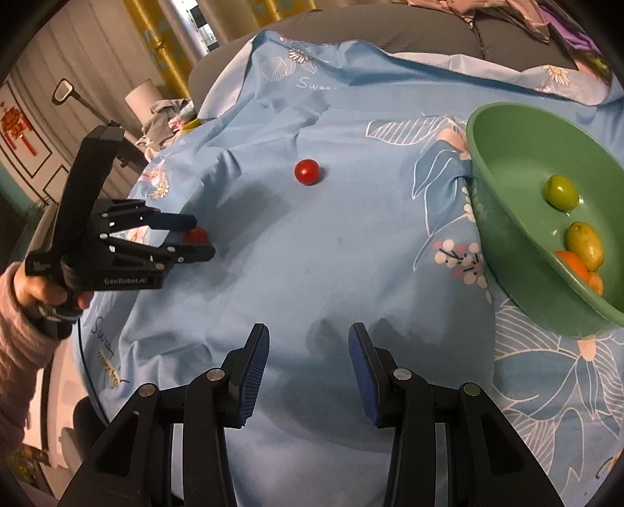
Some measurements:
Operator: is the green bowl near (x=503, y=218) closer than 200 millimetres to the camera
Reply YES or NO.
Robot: YES
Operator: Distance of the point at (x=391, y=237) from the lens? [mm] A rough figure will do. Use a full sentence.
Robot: Seen from the camera, the point at (x=391, y=237) lies at a depth of 179 millimetres.
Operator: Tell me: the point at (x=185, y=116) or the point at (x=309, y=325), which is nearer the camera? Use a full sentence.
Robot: Comparing the point at (x=185, y=116) and the point at (x=309, y=325), the smaller distance from the camera belongs to the point at (x=309, y=325).
